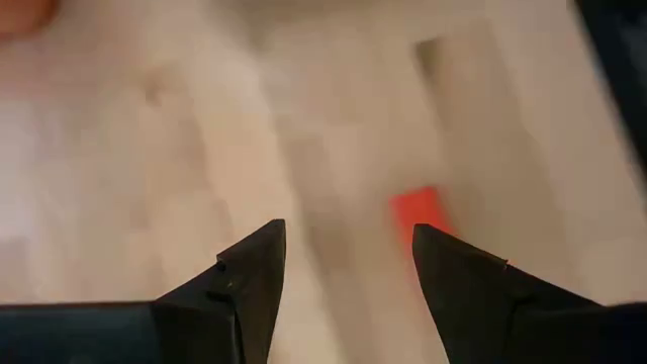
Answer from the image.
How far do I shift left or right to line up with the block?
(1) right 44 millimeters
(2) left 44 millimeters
(1) right 44 millimeters
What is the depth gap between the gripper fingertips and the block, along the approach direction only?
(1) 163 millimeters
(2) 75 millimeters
(2) 75 millimeters
